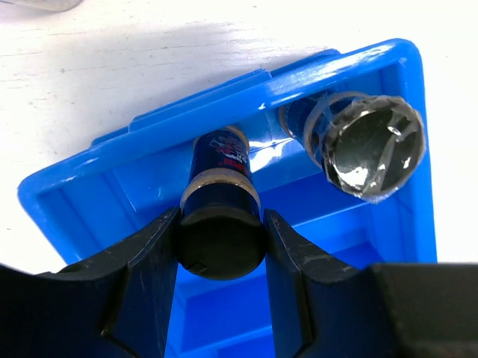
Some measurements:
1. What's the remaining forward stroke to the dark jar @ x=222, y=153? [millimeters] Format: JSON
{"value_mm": 30}
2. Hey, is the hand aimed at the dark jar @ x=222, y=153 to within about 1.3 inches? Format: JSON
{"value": true}
